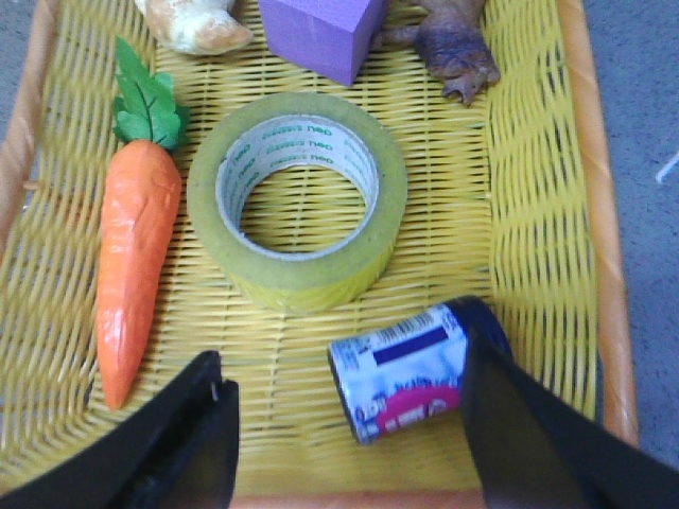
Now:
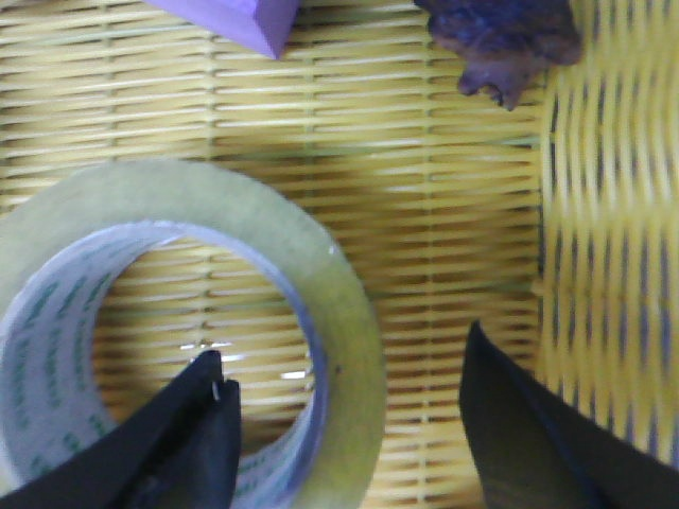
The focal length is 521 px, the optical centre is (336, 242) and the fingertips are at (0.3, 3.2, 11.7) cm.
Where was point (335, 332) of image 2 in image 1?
[382, 160]
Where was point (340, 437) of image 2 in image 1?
[384, 203]
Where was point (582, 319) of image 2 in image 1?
[511, 199]
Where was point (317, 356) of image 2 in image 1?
[374, 170]
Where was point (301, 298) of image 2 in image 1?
[367, 146]
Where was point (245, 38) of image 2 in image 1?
[338, 67]
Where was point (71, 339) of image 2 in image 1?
[237, 201]
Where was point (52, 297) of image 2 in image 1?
[244, 155]
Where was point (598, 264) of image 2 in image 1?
[514, 164]
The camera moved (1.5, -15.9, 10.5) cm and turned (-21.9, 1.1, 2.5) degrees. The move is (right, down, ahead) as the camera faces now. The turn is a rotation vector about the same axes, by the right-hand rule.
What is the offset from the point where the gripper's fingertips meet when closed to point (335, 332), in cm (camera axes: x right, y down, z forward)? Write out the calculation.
Match in image 1: (382, 160)
Lens distortion: small
With the camera's turn undone = (382, 160) rotated by (21.9, -1.1, -2.5) degrees = (369, -71)
Parallax in y = -71 − 332 = -403 px
Pixels from centre = -71 − 242 = -313 px
Depth = (focal length × move down − pixels from centre × move ahead) / parallax = (521 × (-15.9) − (-313) × 10.5) / (-403) = (-8283.9 − (-3286.5)) / (-403) = -4997.4 / (-403) = 12.4 cm
Right of the camera = (x − centre x) × depth / focal length = (335 − 336) × 12.4 / 521 = 0.0 cm
Down from the camera = (y − centre y) × depth / focal length = (332 − 242) × 12.4 / 521 = 2.1 cm
From the fingertips = (right, down, depth) − fingertips = (0.0, 2.1, 12.4) − (0.3, 3.2, 11.7) = (-0.3, -1.1, 0.7) cm
Between the fingers? maybe
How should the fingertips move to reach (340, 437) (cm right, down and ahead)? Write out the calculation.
Match in image 1: (384, 203)
Lens distortion: small
With the camera's turn undone = (384, 203) rotated by (21.9, -1.1, -2.5) degrees = (372, -16)
Parallax in y = -16 − 437 = -453 px
Pixels from centre = -16 − 242 = -258 px
Depth = (focal length × move down − pixels from centre × move ahead) / parallax = (521 × (-15.9) − (-258) × 10.5) / (-453) = (-8283.9 − (-2709)) / (-453) = -5574.9 / (-453) = 12.3 cm
Right of the camera = (x − centre x) × depth / focal length = (340 − 336) × 12.3 / 521 = 0.1 cm
Down from the camera = (y − centre y) × depth / focal length = (437 − 242) × 12.3 / 521 = 4.6 cm
From the fingertips = (right, down, depth) − fingertips = (0.1, 4.6, 12.3) − (0.3, 3.2, 11.7) = (-0.2, 1.4, 0.6) cm
Between the fingers? maybe
